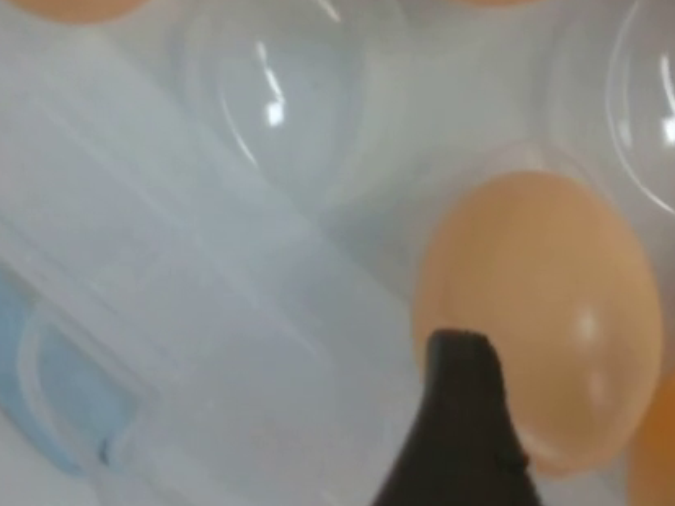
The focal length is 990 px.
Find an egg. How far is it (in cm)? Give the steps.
Location: (533, 265)
Edge pixels: (445, 217), (646, 405)
Apparent span = √((646 − 445)² + (405 − 217)²) = 275 px
Physical span ≈ 4.6 cm
Depth = focal length × physical span / apparent span = 990 × 4.6 / 275 = 16.6 cm
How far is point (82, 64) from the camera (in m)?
0.201
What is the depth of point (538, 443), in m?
0.163
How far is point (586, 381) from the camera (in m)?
0.161
